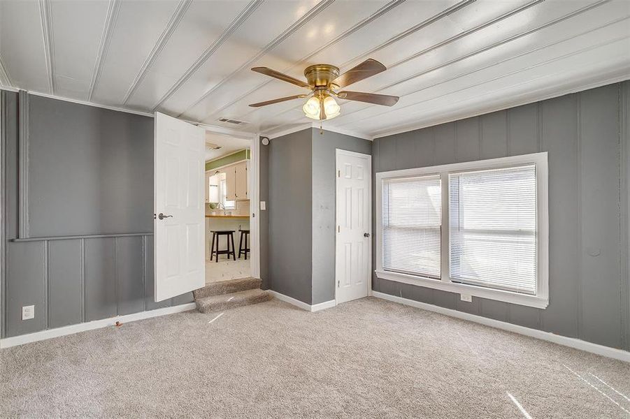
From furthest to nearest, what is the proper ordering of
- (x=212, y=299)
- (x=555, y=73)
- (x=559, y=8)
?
1. (x=212, y=299)
2. (x=555, y=73)
3. (x=559, y=8)

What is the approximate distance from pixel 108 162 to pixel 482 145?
4114mm

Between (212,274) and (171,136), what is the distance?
8.17 feet

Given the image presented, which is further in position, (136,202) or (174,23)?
(136,202)

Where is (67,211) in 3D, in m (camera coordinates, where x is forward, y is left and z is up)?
(3.15, 2.47, -0.02)

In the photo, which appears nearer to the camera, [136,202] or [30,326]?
[30,326]

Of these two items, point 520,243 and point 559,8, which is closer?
point 559,8

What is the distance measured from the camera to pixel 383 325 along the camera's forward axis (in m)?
3.44

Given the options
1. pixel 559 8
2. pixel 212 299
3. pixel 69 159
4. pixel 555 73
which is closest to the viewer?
pixel 559 8

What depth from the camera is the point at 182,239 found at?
360 cm

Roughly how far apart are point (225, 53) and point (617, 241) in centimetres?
351

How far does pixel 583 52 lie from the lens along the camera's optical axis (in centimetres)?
226

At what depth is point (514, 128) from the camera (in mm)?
3287

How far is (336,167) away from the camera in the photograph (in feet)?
13.9

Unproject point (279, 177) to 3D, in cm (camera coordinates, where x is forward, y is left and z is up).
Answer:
(446, 51, 45)

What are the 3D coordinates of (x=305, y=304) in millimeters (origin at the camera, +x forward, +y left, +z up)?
(3998, 124, -1211)

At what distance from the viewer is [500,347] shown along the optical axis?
9.47 feet

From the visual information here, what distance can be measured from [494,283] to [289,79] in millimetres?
2990

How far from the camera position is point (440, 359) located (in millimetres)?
2646

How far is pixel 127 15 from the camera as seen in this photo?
1814 millimetres

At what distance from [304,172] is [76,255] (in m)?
2.62

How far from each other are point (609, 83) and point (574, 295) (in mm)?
1884

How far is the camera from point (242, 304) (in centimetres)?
407
